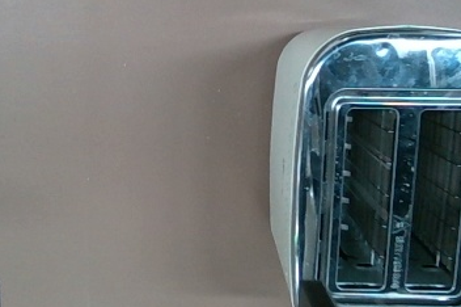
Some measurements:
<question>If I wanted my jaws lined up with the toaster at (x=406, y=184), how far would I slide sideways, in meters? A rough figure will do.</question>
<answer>Probably 0.17 meters right.</answer>
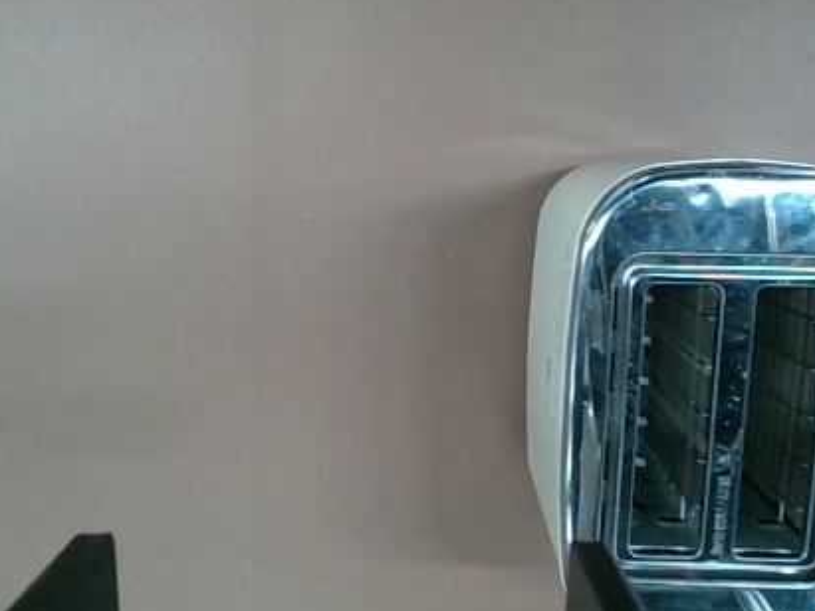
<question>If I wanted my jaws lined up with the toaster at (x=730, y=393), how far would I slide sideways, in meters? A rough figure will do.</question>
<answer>Probably 0.17 meters right.</answer>
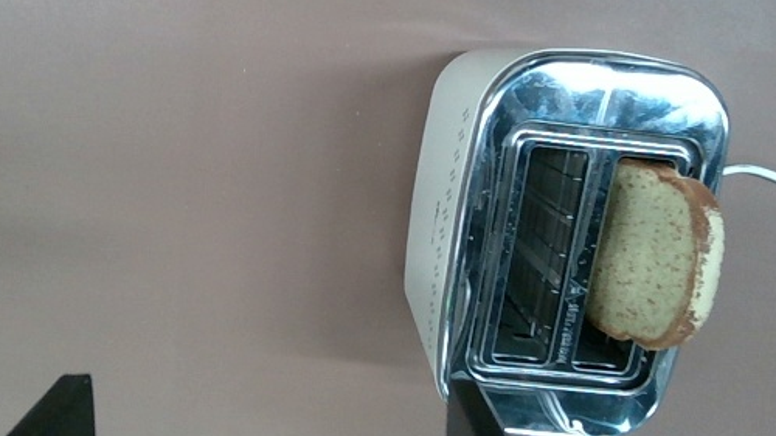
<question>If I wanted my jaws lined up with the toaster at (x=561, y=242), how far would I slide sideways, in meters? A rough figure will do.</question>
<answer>Probably 0.17 meters right.</answer>
